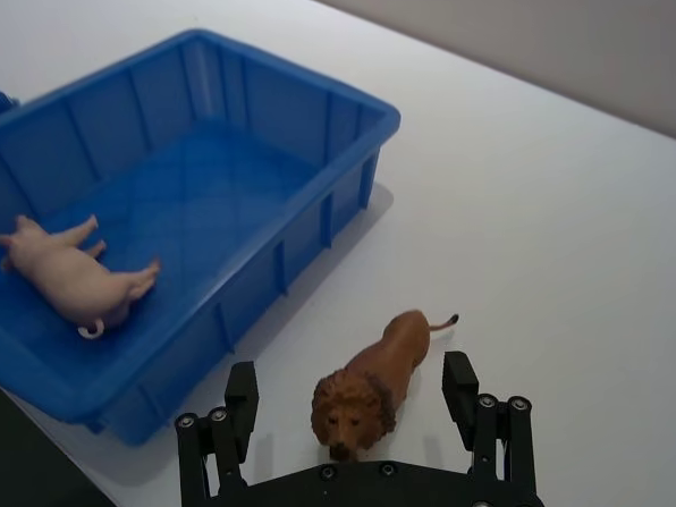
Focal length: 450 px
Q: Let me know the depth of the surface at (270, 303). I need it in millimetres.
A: 259
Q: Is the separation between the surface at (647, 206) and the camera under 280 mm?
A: No
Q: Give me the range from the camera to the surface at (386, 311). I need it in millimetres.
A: 266
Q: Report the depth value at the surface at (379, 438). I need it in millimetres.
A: 167
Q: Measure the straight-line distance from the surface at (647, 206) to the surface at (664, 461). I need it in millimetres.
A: 208
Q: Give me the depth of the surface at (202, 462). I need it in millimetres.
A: 133
